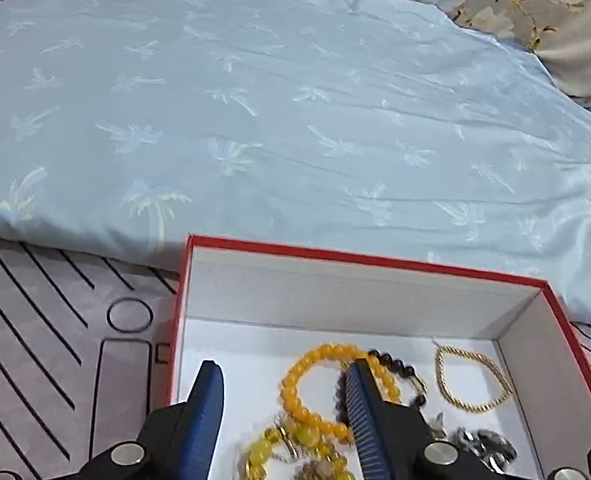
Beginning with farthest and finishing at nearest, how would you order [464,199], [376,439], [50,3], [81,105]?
[50,3], [464,199], [81,105], [376,439]

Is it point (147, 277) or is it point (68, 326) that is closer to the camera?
point (68, 326)

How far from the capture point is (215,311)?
24.4 cm

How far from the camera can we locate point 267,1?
688 millimetres

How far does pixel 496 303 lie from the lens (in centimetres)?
26.6

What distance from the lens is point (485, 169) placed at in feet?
1.397

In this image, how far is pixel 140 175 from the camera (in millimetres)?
270

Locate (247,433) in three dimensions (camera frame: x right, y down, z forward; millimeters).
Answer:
(-24, 97, 204)

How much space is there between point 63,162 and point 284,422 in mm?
214

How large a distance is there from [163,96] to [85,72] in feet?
0.287

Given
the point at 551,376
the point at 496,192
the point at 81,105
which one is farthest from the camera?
the point at 496,192

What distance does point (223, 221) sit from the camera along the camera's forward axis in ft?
0.864

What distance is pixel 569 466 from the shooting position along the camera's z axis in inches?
7.89

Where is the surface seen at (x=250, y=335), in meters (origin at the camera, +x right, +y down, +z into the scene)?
(-0.026, 0.055, 0.249)

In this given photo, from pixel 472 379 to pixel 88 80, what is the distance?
1.279ft

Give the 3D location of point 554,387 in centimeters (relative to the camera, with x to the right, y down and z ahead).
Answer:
(16.6, 9.2, 23.3)

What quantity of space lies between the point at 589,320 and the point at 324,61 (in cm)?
42.1

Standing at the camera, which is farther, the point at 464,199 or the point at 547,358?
the point at 464,199

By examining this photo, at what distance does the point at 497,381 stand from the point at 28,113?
39.8 cm

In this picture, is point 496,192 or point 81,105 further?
point 496,192

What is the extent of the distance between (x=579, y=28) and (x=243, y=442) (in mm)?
1167

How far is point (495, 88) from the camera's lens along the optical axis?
709mm

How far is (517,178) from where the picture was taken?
17.24 inches
